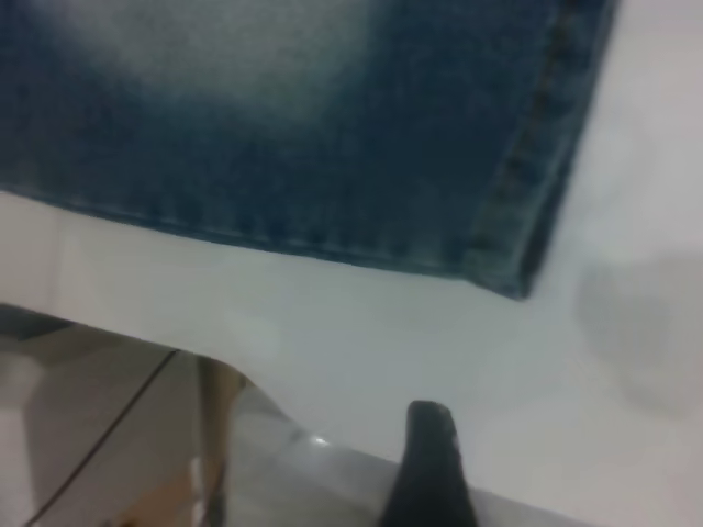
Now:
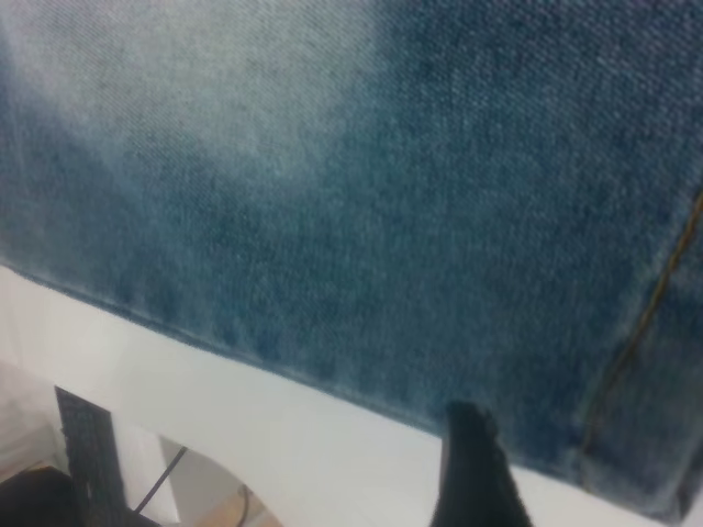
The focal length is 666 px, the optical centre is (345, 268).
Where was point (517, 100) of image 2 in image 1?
[478, 72]
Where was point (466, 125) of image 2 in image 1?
[445, 86]
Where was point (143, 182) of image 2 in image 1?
[184, 119]
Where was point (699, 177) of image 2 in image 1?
[574, 118]
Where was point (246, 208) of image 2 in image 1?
[275, 138]
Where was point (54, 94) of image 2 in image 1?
[110, 48]
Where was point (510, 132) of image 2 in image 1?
[472, 91]
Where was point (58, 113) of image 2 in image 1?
[110, 63]
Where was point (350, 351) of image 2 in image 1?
[345, 239]
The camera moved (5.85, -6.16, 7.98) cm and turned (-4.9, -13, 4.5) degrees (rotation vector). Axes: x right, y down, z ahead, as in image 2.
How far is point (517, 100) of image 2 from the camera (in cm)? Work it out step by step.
Same point in image 1: (478, 72)
Lens distortion: small
With the camera's turn undone = (478, 72) rotated by (4.9, 13, -4.5) degrees = (632, -27)
Parallax in y = -27 − 100 = -127 px
Pixels from centre = -27 − 268 = -295 px
Depth = (focal length × move down − pixels from centre × move ahead) ÷ parallax = (666 × (-6.16) − (-295) × 7.98) ÷ (-127) = (-4102.56 − (-2354.1)) ÷ (-127) = -1748.46 ÷ (-127) = 13.8 cm
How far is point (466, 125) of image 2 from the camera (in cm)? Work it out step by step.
Same point in image 1: (445, 86)
Lens distortion: small
With the camera's turn undone = (445, 86) rotated by (4.9, 13, -4.5) degrees = (594, -5)
Parallax in y = -5 − 125 = -130 px
Pixels from centre = -5 − 268 = -273 px
Depth = (focal length × move down − pixels from centre × move ahead) ÷ parallax = (666 × (-6.16) − (-273) × 7.98) ÷ (-130) = (-4102.56 − (-2178.54)) ÷ (-130) = -1924.02 ÷ (-130) = 14.8 cm
